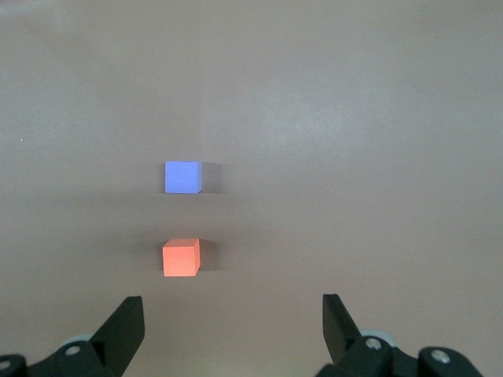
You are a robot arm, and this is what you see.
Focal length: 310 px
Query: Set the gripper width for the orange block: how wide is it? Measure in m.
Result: 0.075
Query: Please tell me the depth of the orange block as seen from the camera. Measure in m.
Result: 0.597
